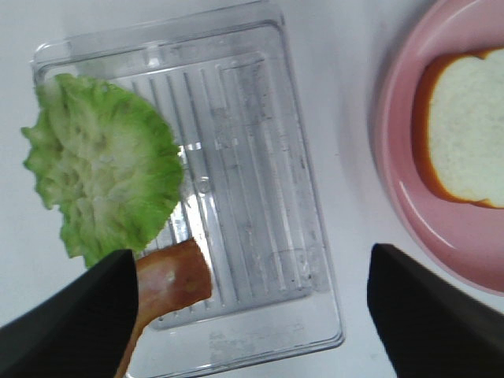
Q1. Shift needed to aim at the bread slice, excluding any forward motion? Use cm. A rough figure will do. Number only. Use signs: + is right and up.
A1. [13, 1]

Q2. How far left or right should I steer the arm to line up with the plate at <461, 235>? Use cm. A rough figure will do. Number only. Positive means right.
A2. 15

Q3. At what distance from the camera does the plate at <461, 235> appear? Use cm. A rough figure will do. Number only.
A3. 27

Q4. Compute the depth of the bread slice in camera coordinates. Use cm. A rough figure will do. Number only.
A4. 24

